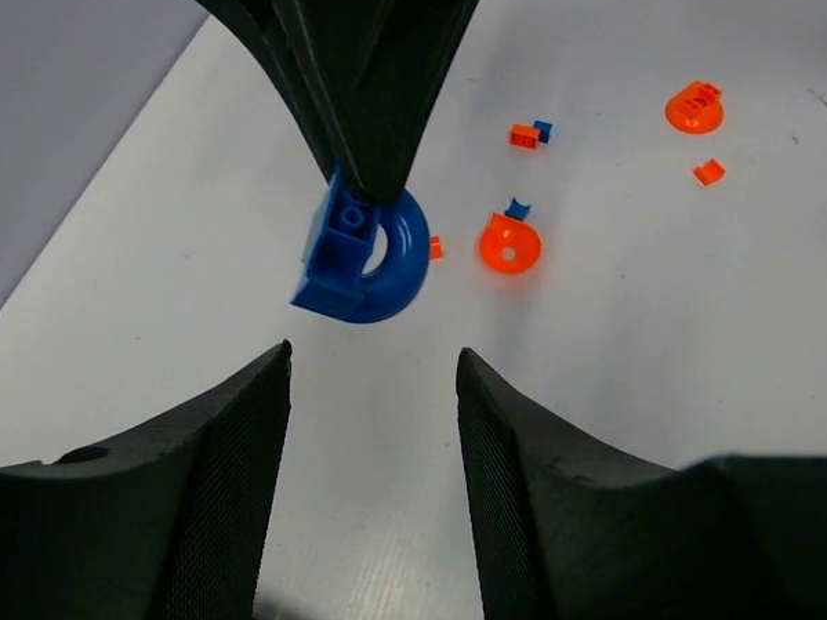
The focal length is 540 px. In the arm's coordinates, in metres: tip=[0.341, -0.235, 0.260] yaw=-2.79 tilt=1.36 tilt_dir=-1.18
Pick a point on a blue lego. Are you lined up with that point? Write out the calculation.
Blue lego: pixel (337, 290)
Where the gripper would land if lowered straight down: (448, 484)
Offset right in the image ≈ -0.008 m
Offset up in the image ≈ 0.017 m
Image right, in the arm's axes = (cos(yaw), sin(yaw)) = (cos(-2.79), sin(-2.79)) = (-0.939, -0.344)
Image up, in the arm's axes = (-sin(yaw), cos(yaw)) = (0.344, -0.939)
Move = offset right × image right + offset up × image up = -0.008 × (-0.939, -0.344) + 0.017 × (0.344, -0.939) = (0.013, -0.013) m
Target = tip + move = (0.341, -0.235) + (0.013, -0.013) = (0.354, -0.248) m
Distance to move = √(0.013² + (-0.013)²) = 0.018 m
Lined up (within 0.02 m)? 0.018 < 0.02, so yes
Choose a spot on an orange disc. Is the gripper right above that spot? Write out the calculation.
Orange disc: pixel (510, 245)
Where the gripper would land if lowered straight down: (448, 484)
Offset right in the image ≈ 0.056 m
Offset up in the image ≈ 0.172 m
Image right, in the arm's axes = (cos(yaw), sin(yaw)) = (cos(-2.79), sin(-2.79)) = (-0.939, -0.344)
Image up, in the arm's axes = (-sin(yaw), cos(yaw)) = (0.344, -0.939)
Move = offset right × image right + offset up × image up = 0.056 × (-0.939, -0.344) + 0.172 × (0.344, -0.939) = (0.007, -0.181) m
Target = tip + move = (0.341, -0.235) + (0.007, -0.181) = (0.348, -0.416) m
Distance to move = √(0.007² + (-0.181)²) = 0.181 m
Lined up (within 0.02 m)? 0.181 ≥ 0.02, so no
